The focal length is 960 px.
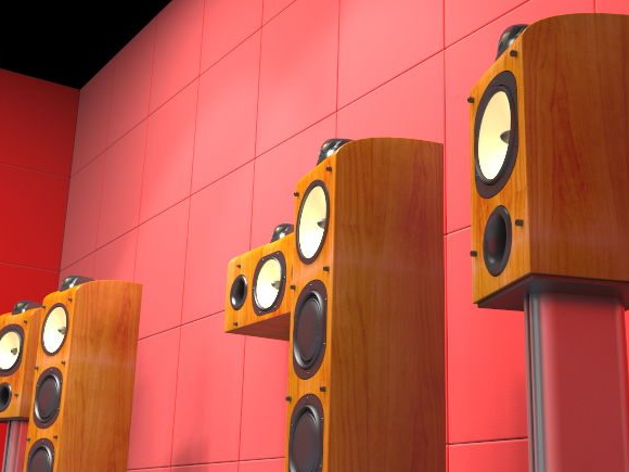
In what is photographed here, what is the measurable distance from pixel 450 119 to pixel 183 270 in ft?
5.03

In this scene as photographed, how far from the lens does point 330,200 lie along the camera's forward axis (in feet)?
5.80

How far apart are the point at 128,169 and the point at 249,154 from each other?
1171 millimetres

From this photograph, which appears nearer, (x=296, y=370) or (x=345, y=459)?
(x=345, y=459)

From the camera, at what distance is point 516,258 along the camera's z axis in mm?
1278

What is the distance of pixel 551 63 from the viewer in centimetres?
133

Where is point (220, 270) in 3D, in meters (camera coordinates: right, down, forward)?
(-0.32, 0.12, 3.35)

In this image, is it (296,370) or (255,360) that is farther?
(255,360)

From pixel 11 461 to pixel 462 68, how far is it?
204 centimetres

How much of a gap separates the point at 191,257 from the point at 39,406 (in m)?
0.85

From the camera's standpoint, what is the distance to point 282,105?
3178 millimetres

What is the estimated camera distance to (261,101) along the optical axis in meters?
3.32

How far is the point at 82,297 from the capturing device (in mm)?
2952

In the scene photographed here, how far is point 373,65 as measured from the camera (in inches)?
108

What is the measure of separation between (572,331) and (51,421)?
1.98m

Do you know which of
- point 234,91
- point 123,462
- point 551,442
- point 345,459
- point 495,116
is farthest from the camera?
point 234,91

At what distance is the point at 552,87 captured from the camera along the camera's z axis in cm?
132

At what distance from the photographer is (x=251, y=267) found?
266 centimetres

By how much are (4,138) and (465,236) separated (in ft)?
10.8

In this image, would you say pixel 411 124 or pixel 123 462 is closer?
pixel 411 124

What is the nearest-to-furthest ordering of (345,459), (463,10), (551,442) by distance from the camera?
(551,442), (345,459), (463,10)

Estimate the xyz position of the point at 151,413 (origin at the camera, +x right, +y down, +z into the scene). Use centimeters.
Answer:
(-61, 66, 363)

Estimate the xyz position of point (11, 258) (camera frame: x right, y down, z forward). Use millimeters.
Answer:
(-1480, 111, 4796)
